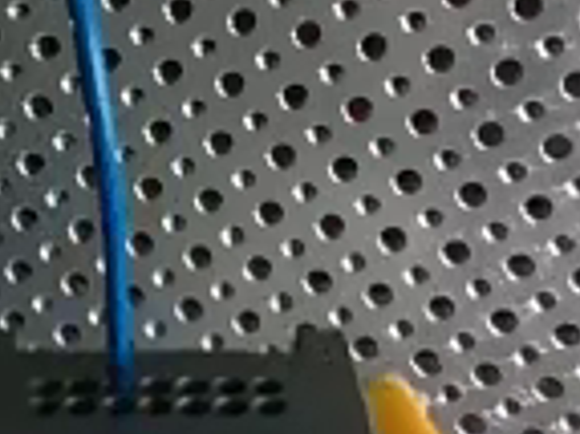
| depth to point (480, 318) | 40.5 cm |
| the dark connector seen at (156, 419) distance to camera | 11.6 cm |
| point (460, 50) z-depth | 37.4 cm |
